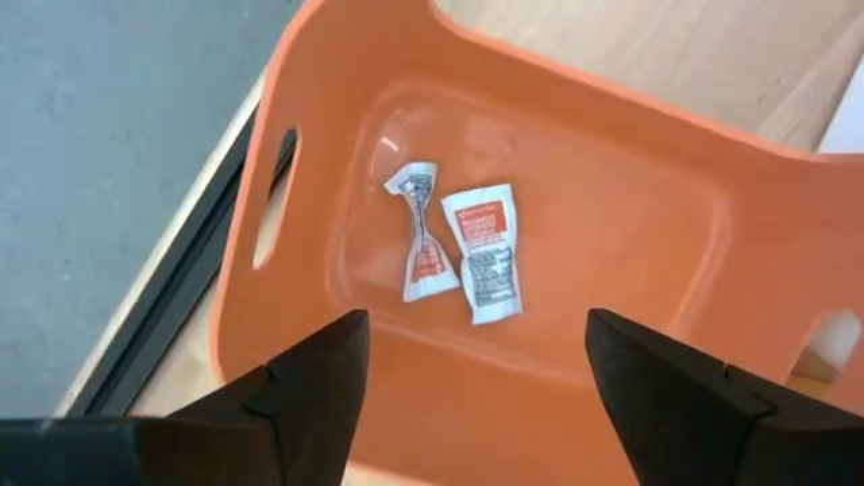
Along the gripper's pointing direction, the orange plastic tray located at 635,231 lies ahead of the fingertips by 0.091 m.
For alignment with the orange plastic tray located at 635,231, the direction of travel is right.
